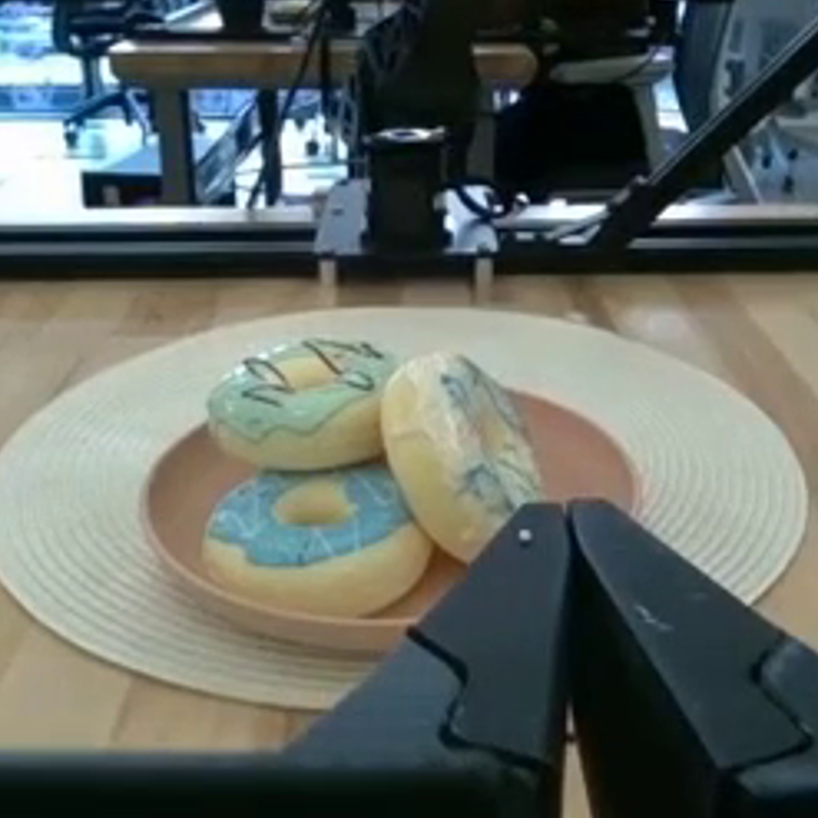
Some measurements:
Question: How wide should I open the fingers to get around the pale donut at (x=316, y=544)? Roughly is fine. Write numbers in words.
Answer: Seventy-seven millimetres

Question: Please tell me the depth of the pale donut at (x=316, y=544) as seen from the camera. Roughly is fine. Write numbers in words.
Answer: Three hundred sixty-nine millimetres

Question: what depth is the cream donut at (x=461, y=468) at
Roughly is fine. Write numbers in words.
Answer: Three hundred sixty millimetres

